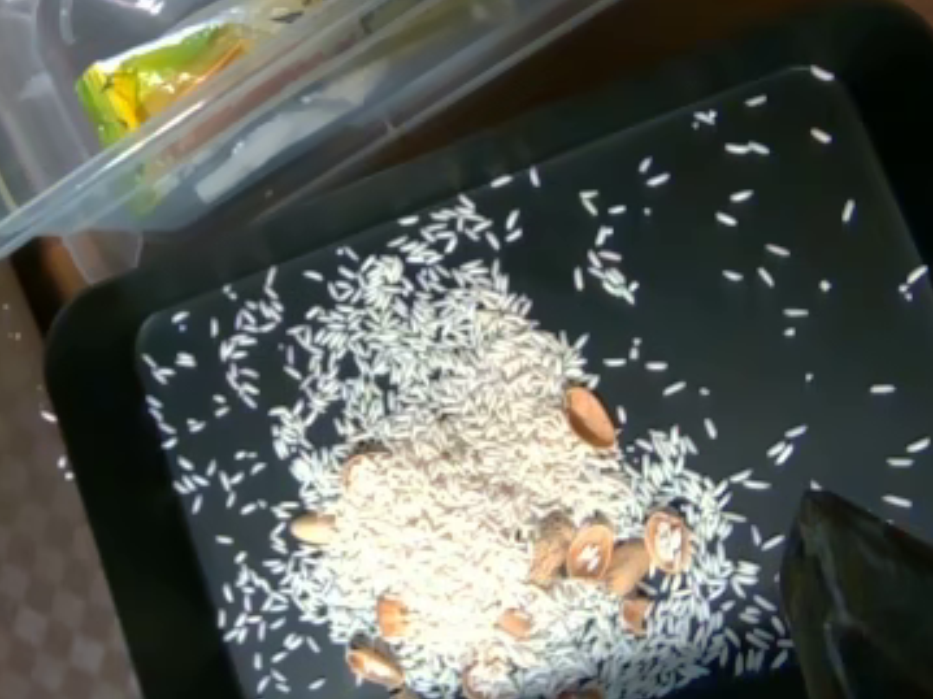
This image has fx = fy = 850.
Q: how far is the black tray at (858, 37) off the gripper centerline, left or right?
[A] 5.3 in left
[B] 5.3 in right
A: B
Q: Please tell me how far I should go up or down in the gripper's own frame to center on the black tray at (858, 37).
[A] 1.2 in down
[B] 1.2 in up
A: B
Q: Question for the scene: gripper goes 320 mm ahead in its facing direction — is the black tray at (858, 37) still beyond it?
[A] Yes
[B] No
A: B
